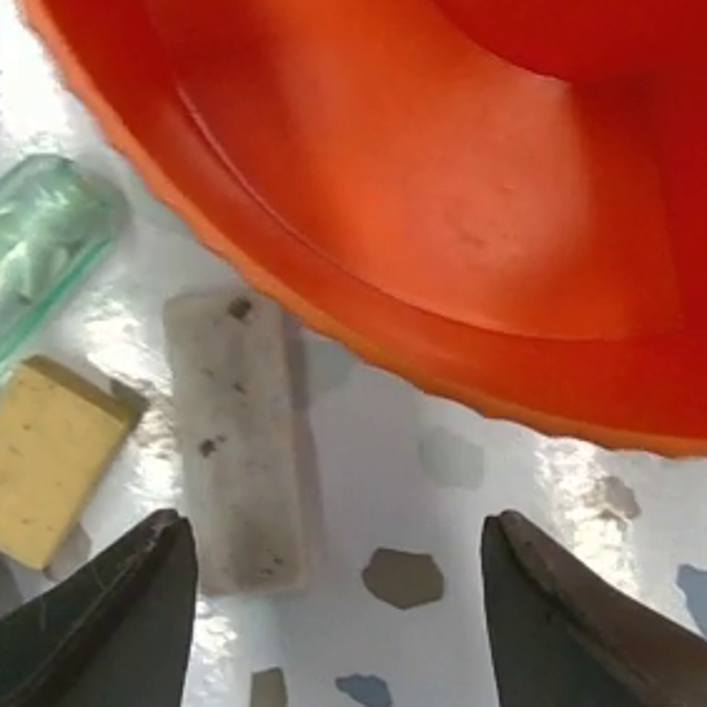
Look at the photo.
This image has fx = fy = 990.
Query: Which way, right or left, is the correct direction to pan the camera to centre the yellow eraser located at (41, 452)?
Result: left
Query: Would a person facing the camera need to reach to their left to get the dirty white eraser located at (226, 337)?
Result: no
Query: A tight bounding box around the yellow eraser located at (41, 452) must grow to also include the dirty white eraser located at (226, 337). Which side edge has to be pushed outward, the left or right one?
Result: right
